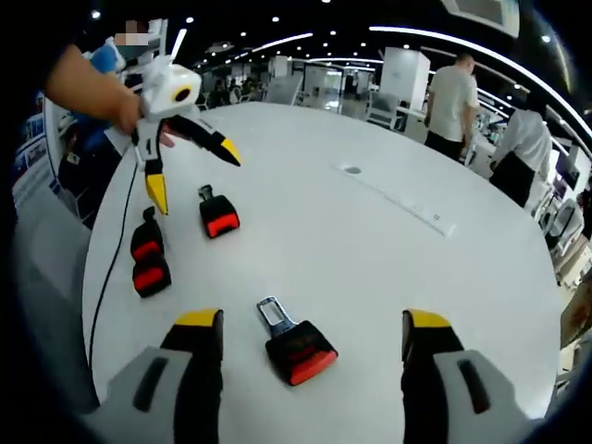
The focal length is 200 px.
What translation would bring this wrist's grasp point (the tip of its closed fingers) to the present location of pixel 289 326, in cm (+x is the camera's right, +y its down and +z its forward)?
(-1.8, 3.4, 4.3)

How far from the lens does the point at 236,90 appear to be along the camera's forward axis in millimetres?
4482

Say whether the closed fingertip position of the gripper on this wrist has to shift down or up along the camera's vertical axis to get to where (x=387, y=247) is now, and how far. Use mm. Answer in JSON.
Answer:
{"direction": "up", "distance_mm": 32}

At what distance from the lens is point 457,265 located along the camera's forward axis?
0.235m

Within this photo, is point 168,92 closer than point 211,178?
Yes

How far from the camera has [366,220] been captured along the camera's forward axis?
30.2 cm

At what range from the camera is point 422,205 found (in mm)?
347

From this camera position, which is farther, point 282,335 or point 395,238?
point 395,238

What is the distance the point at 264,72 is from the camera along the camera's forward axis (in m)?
4.713

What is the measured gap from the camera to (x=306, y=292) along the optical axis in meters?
0.206

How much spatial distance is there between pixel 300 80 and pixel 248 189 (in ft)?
4.778

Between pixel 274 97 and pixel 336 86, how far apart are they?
4.637m

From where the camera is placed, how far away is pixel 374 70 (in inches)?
155.08

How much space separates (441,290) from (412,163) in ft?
1.520

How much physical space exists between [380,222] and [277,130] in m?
0.574

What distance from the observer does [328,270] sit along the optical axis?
0.230 m

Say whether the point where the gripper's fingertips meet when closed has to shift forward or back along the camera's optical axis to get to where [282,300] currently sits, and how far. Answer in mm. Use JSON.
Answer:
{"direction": "forward", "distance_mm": 72}

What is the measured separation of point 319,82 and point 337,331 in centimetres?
651.1

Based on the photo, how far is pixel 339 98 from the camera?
4.867 metres

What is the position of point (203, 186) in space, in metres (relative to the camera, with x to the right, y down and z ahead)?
(-0.198, -0.080, 0.348)

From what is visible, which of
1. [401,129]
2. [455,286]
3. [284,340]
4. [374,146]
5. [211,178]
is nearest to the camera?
[284,340]

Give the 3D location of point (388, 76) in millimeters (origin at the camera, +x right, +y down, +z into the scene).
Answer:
(2111, -3758, 3461)

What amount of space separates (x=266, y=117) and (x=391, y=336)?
104.3cm

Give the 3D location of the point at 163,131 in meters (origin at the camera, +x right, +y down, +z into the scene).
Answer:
(-0.221, -0.149, 0.222)

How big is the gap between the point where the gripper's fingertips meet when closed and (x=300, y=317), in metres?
0.066

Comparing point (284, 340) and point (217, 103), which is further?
point (217, 103)

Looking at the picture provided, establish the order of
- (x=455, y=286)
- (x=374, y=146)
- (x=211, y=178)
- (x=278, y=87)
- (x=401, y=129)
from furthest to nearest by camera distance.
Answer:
(x=401, y=129) → (x=278, y=87) → (x=374, y=146) → (x=211, y=178) → (x=455, y=286)
